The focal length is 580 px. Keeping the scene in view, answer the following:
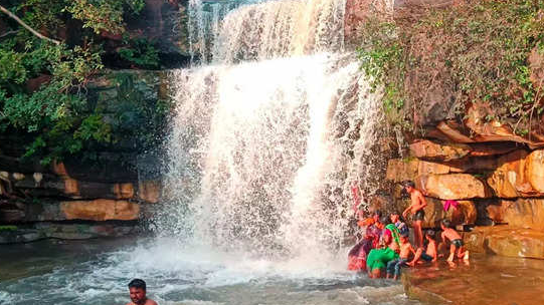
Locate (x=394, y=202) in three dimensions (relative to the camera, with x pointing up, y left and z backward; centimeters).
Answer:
(-88, -218, -1021)

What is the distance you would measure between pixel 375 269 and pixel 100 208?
22.3ft

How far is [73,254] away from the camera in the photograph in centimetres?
1141

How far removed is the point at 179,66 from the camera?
16175mm

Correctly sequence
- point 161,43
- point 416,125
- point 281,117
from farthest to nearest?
point 161,43 > point 281,117 > point 416,125

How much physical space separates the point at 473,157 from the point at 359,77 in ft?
8.01

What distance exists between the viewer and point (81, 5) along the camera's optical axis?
12840mm

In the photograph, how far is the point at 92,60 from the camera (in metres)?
13.3

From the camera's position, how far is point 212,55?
1620 cm

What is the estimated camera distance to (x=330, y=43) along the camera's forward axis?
48.8 ft

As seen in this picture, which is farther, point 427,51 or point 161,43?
point 161,43

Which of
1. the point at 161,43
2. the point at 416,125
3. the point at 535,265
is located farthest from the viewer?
the point at 161,43

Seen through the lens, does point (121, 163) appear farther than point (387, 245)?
Yes

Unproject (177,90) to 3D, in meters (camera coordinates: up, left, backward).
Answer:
(1.38, 2.11, -12.95)

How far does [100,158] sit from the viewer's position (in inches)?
496

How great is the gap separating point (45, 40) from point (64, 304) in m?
7.03

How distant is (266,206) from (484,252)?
4.09m

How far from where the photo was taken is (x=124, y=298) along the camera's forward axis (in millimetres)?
7974

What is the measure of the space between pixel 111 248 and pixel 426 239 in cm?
636

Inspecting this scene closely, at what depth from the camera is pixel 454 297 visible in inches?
259

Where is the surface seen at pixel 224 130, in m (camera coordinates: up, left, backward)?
(0.46, 1.00, -12.25)

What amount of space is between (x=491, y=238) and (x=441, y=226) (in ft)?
2.47

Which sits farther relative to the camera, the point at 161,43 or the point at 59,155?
the point at 161,43
